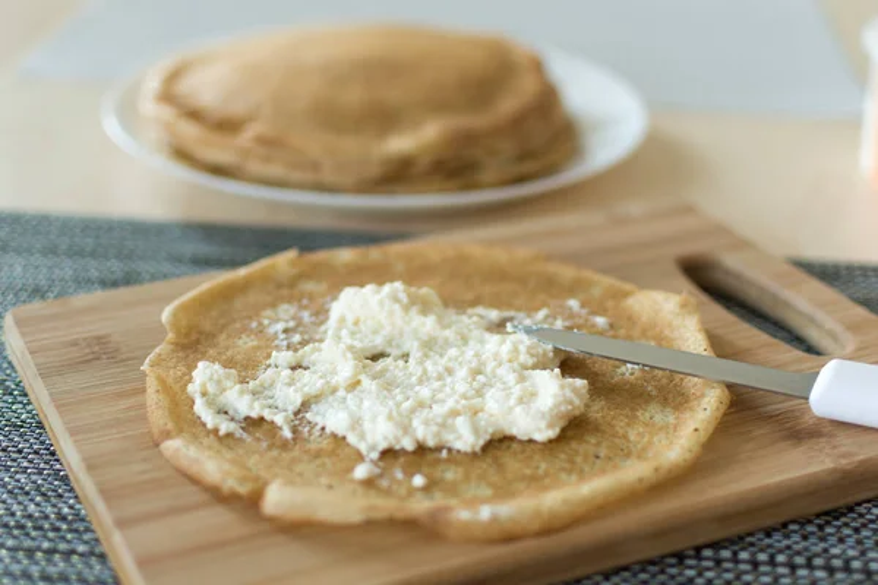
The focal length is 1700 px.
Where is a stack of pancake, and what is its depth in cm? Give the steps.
Pixel: (363, 110)
Edge pixels: (141, 104), (568, 116)
Apparent size = √((568 − 141)² + (116 − 104)²) = 427 px
Real size ≈ 20.4 cm
Distance = focal length × real size / apparent size = 1700 × 20.4 / 427 = 81.2 cm
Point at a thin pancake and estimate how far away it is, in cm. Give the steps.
Pixel: (457, 484)
Edge pixels: (149, 388), (725, 405)
Apparent size = √((725 − 149)² + (405 − 388)²) = 576 px
Real size ≈ 17.6 cm
Distance = focal length × real size / apparent size = 1700 × 17.6 / 576 = 51.9 cm
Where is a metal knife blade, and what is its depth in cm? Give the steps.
Pixel: (675, 361)
Edge pixels: (511, 326), (812, 385)
Apparent size = √((812 − 511)² + (385 − 326)²) = 307 px
Real size ≈ 9.8 cm
Distance = focal length × real size / apparent size = 1700 × 9.8 / 307 = 54.3 cm
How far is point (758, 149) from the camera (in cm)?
91.4
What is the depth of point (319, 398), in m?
0.532
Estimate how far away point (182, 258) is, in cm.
72.3
